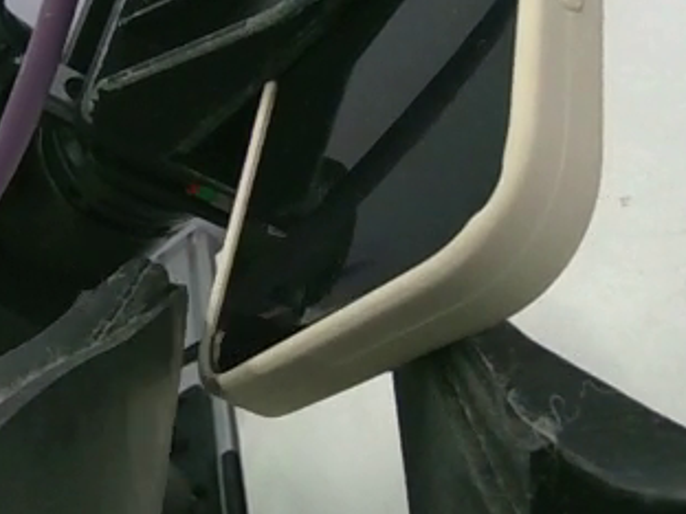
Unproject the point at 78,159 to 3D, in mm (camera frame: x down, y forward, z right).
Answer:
(-27, 255, -72)

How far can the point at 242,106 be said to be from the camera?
18.3 cm

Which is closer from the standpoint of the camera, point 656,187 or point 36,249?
point 36,249

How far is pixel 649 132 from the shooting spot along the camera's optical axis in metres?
0.507

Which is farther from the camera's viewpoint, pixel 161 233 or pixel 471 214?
pixel 161 233

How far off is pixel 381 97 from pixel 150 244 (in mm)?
167

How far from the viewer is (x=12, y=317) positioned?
30.8 cm

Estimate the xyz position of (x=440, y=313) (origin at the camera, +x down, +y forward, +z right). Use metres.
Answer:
(0.006, 0.104, 0.010)

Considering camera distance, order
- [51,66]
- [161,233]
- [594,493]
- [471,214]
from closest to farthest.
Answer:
[594,493] → [471,214] → [51,66] → [161,233]

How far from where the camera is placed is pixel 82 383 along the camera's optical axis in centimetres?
9.3

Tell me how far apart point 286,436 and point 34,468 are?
1.475ft

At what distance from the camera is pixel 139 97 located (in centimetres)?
18.5

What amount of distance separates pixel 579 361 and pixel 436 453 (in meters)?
0.338

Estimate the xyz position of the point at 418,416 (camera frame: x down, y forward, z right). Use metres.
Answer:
(0.018, 0.115, 0.009)

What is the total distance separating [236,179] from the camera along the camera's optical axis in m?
0.210

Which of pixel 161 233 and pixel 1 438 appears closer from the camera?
pixel 1 438

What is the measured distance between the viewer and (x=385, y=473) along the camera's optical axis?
1.487 ft

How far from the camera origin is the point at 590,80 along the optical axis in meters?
0.107

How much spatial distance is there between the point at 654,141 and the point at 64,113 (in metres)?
0.373

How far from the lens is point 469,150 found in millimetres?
105

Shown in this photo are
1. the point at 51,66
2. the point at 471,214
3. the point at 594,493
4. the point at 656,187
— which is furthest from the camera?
the point at 656,187

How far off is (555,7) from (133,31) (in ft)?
0.379

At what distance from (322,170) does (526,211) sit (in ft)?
0.154
